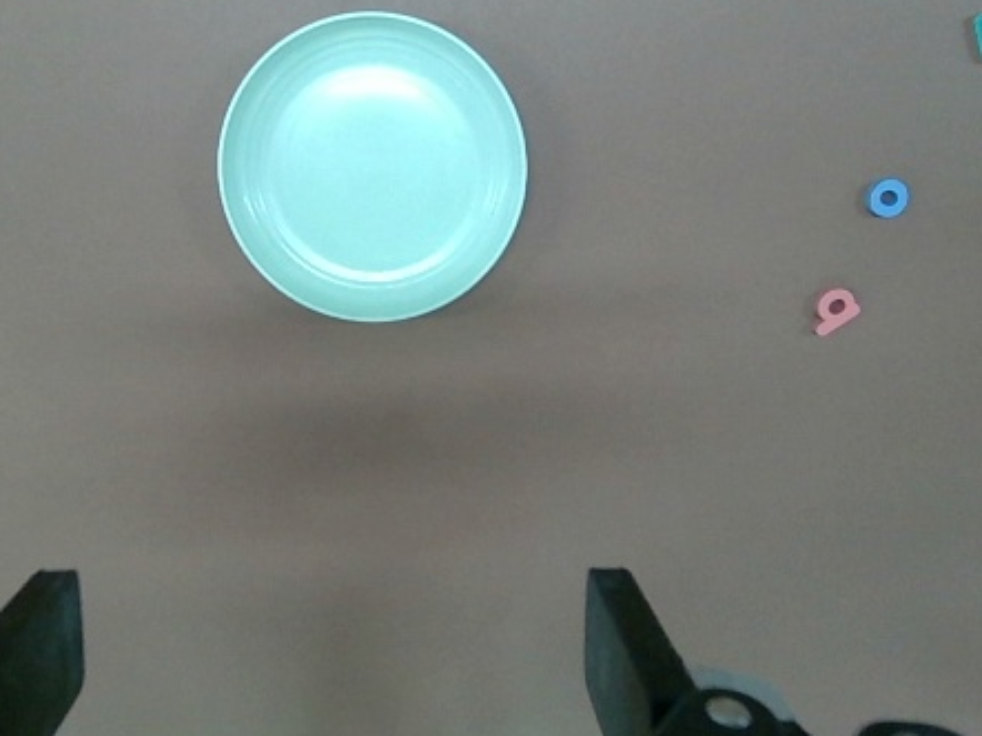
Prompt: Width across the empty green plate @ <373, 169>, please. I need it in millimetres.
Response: 196 millimetres

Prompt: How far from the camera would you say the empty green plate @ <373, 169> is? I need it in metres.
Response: 0.566 metres

